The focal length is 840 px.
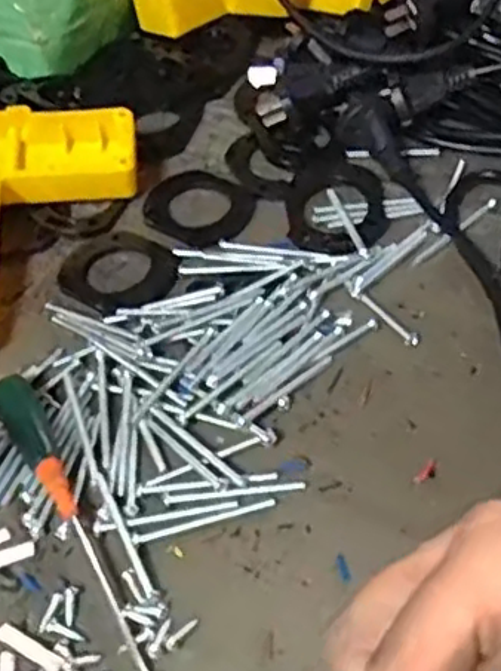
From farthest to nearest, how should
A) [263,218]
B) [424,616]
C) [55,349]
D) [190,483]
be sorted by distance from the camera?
1. [263,218]
2. [55,349]
3. [190,483]
4. [424,616]

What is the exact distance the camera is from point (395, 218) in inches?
16.94

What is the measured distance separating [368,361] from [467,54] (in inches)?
7.70

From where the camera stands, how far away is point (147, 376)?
37.6 cm

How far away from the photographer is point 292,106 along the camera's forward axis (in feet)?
1.475

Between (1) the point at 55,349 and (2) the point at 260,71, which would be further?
(2) the point at 260,71

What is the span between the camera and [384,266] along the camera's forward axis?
0.407m

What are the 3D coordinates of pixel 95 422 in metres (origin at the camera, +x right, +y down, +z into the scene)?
(-0.067, 0.037, 0.364)

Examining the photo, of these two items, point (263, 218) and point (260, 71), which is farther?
point (260, 71)

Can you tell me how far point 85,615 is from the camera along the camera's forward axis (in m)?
0.314

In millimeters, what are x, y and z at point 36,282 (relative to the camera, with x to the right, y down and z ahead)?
(-110, -27, 428)

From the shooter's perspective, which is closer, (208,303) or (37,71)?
(208,303)

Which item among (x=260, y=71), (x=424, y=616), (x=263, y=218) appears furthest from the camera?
(x=260, y=71)

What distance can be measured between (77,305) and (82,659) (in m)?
0.171

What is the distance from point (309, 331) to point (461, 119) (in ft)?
0.543

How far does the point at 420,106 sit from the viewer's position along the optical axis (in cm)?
44.9

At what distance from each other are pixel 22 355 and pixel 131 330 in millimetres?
53

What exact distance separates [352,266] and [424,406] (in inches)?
3.26

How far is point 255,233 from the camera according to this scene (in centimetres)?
43.4

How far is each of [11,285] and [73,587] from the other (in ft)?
0.560

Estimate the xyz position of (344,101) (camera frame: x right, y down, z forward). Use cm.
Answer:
(5.4, -13.4, 47.1)

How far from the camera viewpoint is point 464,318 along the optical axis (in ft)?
1.255

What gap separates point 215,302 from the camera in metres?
0.399
